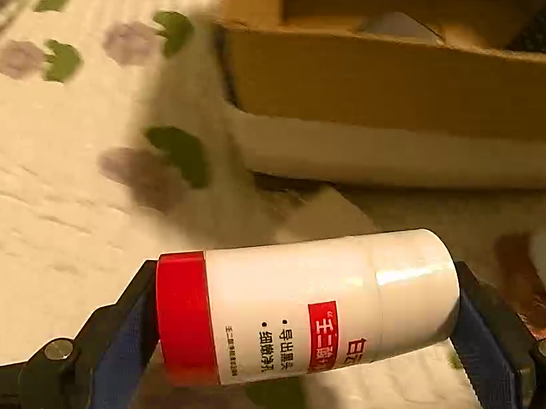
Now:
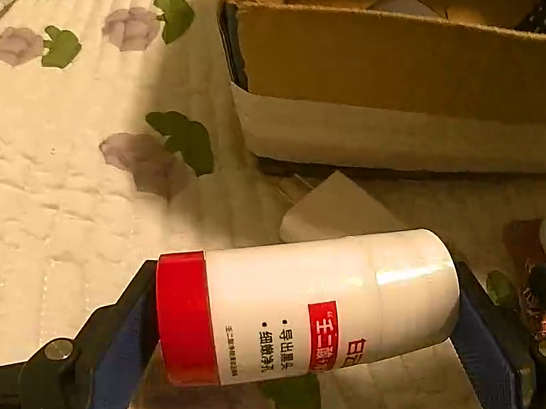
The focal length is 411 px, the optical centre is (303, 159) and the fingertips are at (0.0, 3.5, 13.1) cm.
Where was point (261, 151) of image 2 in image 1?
[256, 167]
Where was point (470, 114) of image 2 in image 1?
[462, 132]
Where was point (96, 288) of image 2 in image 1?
[92, 298]
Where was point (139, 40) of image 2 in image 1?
[138, 55]
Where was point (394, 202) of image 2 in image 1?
[385, 217]
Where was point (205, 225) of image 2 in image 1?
[200, 237]
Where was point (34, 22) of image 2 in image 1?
[36, 36]
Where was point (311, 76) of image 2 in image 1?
[305, 95]
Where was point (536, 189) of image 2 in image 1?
[525, 204]
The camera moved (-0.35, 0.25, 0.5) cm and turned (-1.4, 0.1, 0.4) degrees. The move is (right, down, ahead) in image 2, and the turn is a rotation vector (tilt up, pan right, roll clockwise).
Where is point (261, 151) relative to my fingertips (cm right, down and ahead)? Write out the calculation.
Same point in image 1: (256, 167)
Lens distortion: small
With the camera's turn undone = (256, 167) rotated by (1.4, -0.1, -0.4) degrees = (255, 157)
Parallax in x = 255 - 261 = -6 px, too small to triangulate
Depth ≈ 19.0 cm
Right of the camera = (x - centre x) × depth / focal length = (261 - 303) × 19.0 / 411 = -1.9 cm
Down from the camera = (y - centre y) × depth / focal length = (151 - 159) × 19.0 / 411 = -0.4 cm
From the fingertips = (right, down, depth) - fingertips = (-1.9, -0.4, 19.0) - (0.0, 3.5, 13.1) = (-1.9, -3.9, 5.9) cm
Between the fingers? no
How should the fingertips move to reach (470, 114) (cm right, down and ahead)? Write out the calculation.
Same point in image 1: (462, 132)
Lens distortion: too large to triangulate
Depth ≈ 15.2 cm
Right of the camera ≈ 6.6 cm
Down from the camera ≈ -1.8 cm
From the fingertips = (right, down, depth) - fingertips = (6.6, -1.8, 15.2) - (0.0, 3.5, 13.1) = (6.6, -5.3, 2.1) cm
Between the fingers? no
